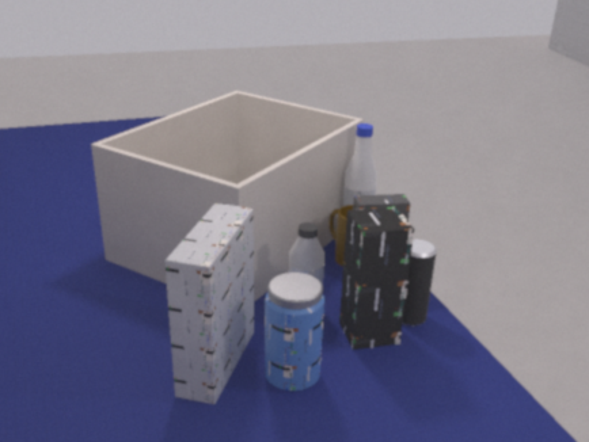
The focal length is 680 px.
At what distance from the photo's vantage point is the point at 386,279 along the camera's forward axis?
97.6 cm

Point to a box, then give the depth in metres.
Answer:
[211, 301], 0.835 metres

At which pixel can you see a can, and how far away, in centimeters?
(420,282), 104.0 centimeters

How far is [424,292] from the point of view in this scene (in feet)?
3.445

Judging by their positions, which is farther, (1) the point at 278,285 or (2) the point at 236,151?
(2) the point at 236,151

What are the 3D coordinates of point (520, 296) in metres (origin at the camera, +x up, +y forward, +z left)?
(-0.267, 2.385, -0.802)

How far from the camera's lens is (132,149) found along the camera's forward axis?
1215 mm

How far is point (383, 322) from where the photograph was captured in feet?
3.314

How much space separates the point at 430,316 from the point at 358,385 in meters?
0.220

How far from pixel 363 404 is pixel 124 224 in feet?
1.725

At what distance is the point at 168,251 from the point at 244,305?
0.219m

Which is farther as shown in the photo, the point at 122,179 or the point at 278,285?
the point at 122,179

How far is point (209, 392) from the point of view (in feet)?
2.954

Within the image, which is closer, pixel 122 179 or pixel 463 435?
pixel 463 435

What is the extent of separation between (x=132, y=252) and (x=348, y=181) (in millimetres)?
410

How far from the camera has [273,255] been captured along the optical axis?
114.8cm

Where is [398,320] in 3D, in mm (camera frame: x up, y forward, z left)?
(-150, 1016, -156)

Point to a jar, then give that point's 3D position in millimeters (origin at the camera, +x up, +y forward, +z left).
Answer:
(293, 331), at (-144, 884, 1)

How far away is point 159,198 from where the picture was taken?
110.5cm

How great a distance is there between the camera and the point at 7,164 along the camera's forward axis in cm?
162.2
